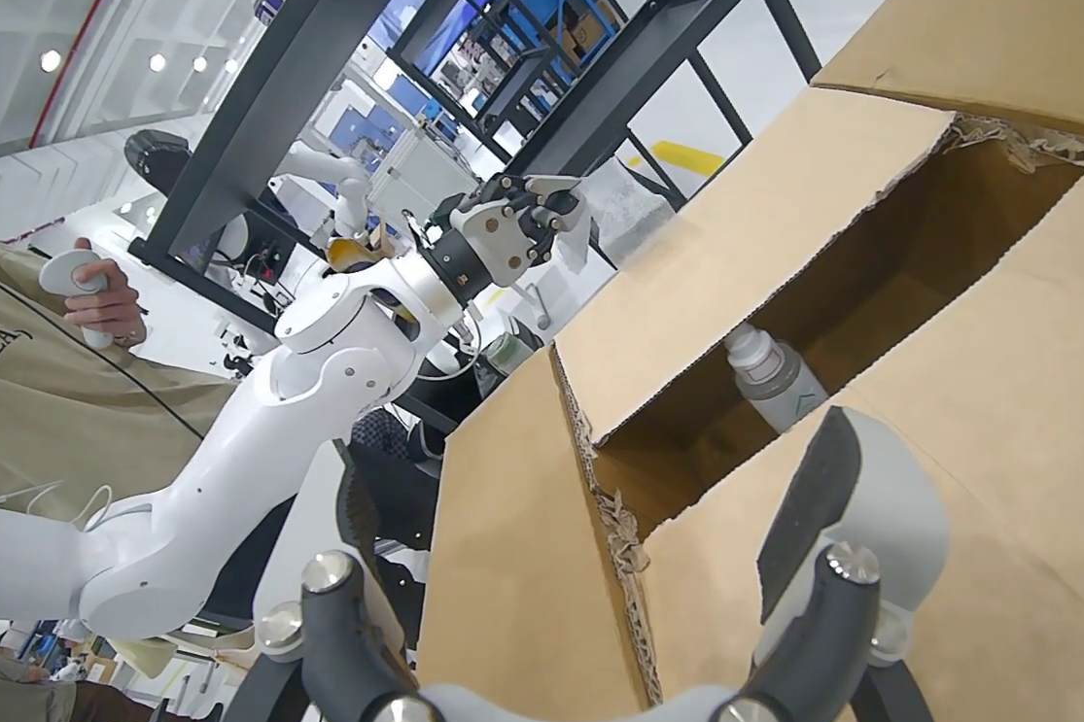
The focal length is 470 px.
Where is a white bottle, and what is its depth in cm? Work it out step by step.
Location: (774, 377)
Edges: (744, 395), (796, 351)
Size in the image = √((796 - 744)² + (395 - 351)²) = 68 px
True size ≈ 3.8 cm
Depth = focal length × true size / size in the image = 470 × 3.8 / 68 = 26.3 cm
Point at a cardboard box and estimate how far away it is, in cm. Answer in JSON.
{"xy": [1025, 298], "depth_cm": 13.9}
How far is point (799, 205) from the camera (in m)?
0.232
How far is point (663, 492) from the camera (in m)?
0.289
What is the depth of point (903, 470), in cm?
8.0
